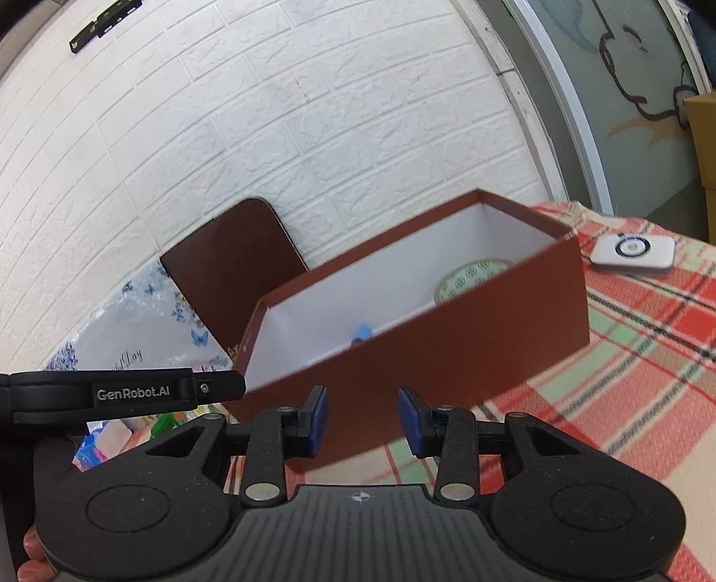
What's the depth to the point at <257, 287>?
53.0 centimeters
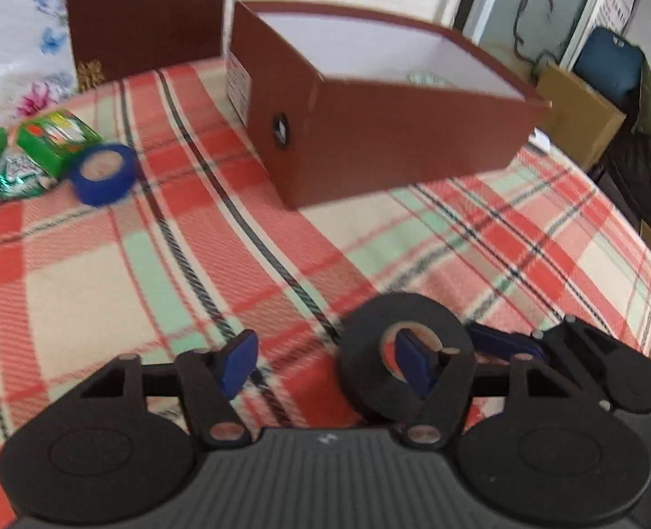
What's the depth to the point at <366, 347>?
16.6 centimeters
